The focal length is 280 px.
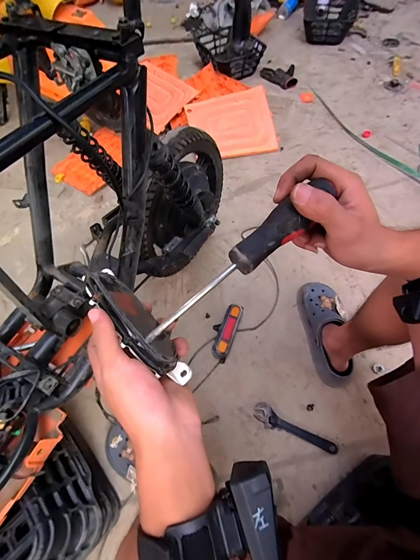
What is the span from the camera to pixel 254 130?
112.7cm

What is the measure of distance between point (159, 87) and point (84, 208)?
658 millimetres

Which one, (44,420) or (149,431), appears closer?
(149,431)

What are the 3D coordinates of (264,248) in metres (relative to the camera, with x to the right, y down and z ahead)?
(0.045, -0.026, 0.232)

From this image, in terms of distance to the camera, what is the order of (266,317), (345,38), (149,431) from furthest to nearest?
(345,38)
(266,317)
(149,431)

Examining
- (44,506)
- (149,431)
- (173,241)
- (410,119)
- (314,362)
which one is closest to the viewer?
(149,431)

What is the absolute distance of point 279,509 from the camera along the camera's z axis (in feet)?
1.921

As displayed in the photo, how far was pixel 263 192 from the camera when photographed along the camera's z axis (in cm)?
104.1

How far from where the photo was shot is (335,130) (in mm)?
1185

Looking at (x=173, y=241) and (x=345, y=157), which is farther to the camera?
(x=345, y=157)

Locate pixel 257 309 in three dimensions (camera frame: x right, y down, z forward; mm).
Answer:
(135, 84, 799)

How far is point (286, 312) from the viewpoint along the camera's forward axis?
80.0cm

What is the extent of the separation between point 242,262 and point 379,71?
1823 mm

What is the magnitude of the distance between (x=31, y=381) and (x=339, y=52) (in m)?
2.085

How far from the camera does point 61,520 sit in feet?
1.499

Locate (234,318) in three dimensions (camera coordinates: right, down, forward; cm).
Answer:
(6.4, 10.3, 75.2)

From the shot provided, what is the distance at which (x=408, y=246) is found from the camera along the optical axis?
26.0cm

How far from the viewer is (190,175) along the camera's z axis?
67.5cm

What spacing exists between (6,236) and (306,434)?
1.111 metres

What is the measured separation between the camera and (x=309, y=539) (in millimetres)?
332

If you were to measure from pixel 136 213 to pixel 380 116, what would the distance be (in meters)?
1.368

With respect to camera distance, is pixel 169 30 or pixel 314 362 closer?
pixel 314 362

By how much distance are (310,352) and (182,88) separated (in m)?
1.175
